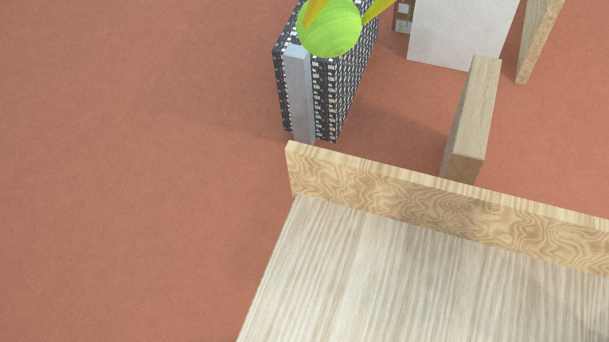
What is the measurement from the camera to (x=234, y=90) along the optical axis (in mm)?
2264

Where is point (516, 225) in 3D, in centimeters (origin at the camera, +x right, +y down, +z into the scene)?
(31.9, 8.2, 71.8)

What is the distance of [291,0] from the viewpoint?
102.16 inches

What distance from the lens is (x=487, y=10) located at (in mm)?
1941

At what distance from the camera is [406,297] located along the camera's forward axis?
756 millimetres

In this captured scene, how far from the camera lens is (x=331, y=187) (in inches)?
31.97

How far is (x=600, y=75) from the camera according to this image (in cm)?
217.9

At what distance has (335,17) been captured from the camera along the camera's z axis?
1.892 ft

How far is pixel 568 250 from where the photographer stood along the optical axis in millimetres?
726

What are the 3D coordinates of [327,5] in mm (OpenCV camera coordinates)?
(28, -199, 578)

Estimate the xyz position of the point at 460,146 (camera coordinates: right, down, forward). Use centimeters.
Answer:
(46.4, -7.2, 142.0)

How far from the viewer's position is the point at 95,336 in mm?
1682
